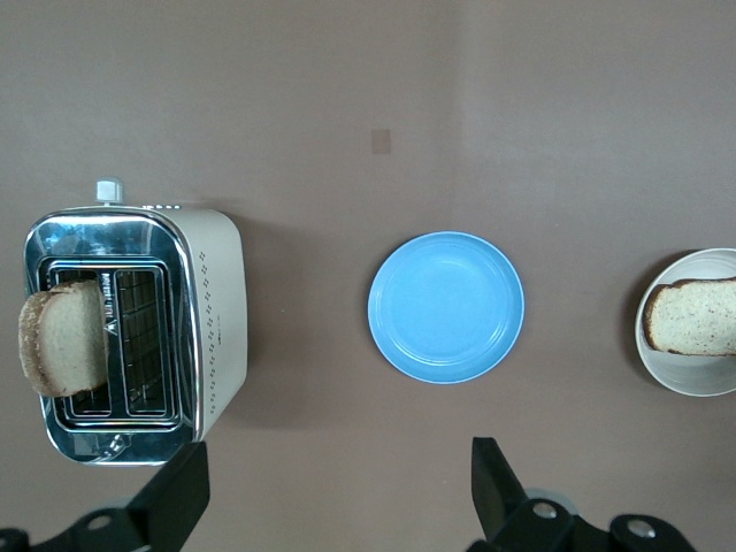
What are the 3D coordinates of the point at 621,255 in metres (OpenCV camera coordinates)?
(0.327, -0.033, 0.579)

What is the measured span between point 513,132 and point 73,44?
0.548m

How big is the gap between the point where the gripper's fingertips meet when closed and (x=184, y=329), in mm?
294

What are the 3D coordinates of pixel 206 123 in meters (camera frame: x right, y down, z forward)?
(-0.205, -0.195, 0.550)

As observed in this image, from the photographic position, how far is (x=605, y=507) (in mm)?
637

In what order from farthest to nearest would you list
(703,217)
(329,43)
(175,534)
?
(703,217) > (329,43) > (175,534)

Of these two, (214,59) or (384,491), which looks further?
(384,491)

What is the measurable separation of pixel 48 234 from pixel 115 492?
425 mm

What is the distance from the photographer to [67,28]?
1.742 ft

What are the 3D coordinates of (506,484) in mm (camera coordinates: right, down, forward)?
(36, 54, 118)

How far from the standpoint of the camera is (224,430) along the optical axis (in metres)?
0.615

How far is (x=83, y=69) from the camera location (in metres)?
0.539

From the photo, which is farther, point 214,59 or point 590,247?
point 590,247

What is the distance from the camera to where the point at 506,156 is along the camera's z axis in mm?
559

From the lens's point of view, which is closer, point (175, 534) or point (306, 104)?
point (175, 534)

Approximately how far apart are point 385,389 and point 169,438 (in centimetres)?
28.0

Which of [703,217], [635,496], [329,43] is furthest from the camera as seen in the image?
[635,496]

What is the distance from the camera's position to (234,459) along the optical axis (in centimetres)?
62.2

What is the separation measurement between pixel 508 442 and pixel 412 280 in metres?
0.270

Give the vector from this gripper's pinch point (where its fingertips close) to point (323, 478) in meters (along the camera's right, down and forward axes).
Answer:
(-0.058, 0.218, 0.463)

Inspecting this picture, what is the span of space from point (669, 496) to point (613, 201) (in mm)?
433

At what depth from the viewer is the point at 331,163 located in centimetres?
55.9

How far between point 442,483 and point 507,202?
0.399 m

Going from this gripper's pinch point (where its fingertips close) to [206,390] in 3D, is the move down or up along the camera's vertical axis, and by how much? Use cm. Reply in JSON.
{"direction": "down", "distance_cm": 4.4}

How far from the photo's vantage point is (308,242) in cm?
57.4

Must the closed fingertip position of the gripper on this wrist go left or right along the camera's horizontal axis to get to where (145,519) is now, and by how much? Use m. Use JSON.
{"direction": "left", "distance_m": 0.047}

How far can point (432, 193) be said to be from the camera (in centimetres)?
56.5
